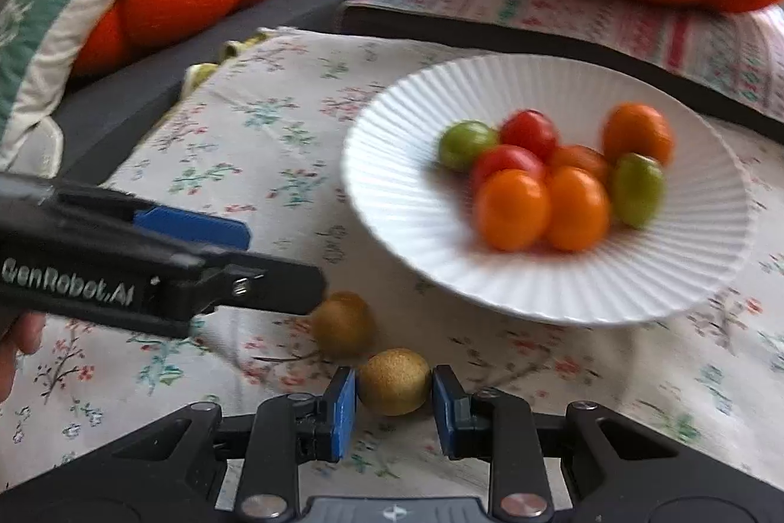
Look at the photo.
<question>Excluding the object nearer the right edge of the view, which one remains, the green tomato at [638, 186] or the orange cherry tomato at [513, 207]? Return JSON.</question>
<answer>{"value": "the orange cherry tomato"}</answer>
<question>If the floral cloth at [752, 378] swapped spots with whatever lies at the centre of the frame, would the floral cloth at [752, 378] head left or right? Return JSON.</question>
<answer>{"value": "left"}</answer>
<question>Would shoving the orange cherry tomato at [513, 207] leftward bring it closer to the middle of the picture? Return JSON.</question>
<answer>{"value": "yes"}</answer>
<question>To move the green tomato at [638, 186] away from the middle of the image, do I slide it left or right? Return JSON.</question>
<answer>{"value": "right"}</answer>
